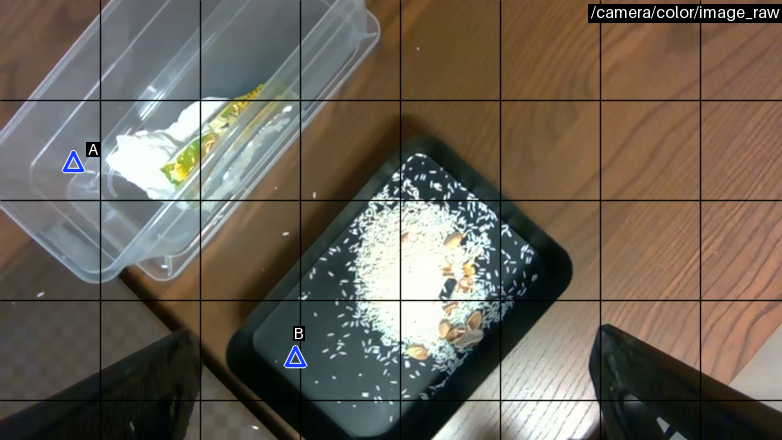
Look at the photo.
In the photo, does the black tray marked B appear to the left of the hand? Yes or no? yes
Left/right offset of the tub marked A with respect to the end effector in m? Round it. left 0.28 m
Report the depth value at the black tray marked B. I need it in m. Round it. approximately 0.38 m
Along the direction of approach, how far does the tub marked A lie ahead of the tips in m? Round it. approximately 0.26 m
